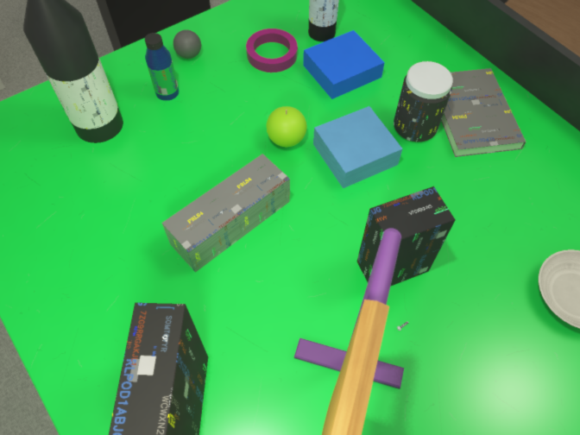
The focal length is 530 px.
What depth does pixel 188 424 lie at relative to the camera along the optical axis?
0.662 metres

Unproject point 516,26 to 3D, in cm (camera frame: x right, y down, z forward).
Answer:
(44.1, -37.2, 102.4)

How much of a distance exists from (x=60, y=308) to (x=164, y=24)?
1642 mm

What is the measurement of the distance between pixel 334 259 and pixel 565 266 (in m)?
0.382

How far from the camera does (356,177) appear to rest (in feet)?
3.095

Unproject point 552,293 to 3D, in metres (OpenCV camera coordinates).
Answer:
(0.424, 0.122, 0.846)

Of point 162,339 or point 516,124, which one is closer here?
point 162,339

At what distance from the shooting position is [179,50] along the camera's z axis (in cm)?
108.5

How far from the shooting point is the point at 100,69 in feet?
2.973

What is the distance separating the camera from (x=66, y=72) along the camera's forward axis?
85.8cm

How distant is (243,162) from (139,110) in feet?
0.790

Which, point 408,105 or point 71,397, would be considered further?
point 408,105

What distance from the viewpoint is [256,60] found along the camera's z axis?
1088mm

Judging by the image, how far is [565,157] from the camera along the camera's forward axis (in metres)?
0.994

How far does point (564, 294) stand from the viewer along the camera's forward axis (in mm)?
845

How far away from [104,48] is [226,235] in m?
1.871

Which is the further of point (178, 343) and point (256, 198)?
point (256, 198)
